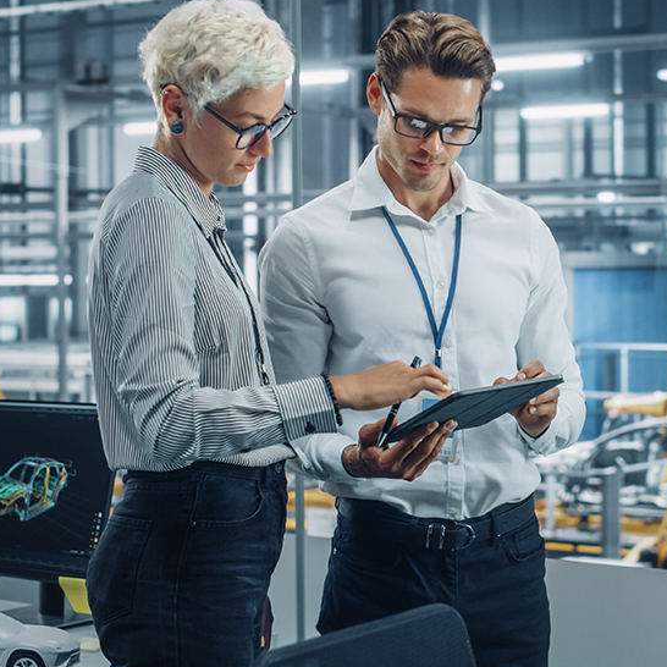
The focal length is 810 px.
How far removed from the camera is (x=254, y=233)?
9948 millimetres

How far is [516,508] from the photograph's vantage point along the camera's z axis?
1262 mm

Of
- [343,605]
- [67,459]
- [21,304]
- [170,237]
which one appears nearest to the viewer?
[170,237]

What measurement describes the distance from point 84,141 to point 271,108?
1181cm

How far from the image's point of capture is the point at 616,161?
11079 mm

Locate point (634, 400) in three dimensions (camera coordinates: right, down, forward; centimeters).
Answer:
(209, 46, 559)

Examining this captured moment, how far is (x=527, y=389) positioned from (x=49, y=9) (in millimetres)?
6855

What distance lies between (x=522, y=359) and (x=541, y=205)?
5.17m

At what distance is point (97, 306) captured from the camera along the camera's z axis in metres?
0.94

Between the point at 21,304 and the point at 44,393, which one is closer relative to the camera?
the point at 44,393

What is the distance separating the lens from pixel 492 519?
4.04ft

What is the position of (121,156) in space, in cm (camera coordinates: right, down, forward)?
(-315, -262, 1194)

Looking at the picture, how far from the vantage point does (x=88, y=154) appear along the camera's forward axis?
12.0 metres

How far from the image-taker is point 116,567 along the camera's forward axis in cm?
92

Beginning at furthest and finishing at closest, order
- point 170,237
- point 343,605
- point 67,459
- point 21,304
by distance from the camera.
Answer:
point 21,304
point 67,459
point 343,605
point 170,237

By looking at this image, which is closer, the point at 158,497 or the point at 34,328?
the point at 158,497

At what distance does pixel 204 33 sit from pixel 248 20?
2.7 inches

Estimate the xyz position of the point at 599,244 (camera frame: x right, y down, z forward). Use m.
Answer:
(3.46, -1.15, 10.45)

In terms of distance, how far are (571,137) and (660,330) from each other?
3145mm

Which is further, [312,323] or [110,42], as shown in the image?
[110,42]

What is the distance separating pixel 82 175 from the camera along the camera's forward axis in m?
11.8

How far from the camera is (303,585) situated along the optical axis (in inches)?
77.4

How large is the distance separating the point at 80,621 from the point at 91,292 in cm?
97
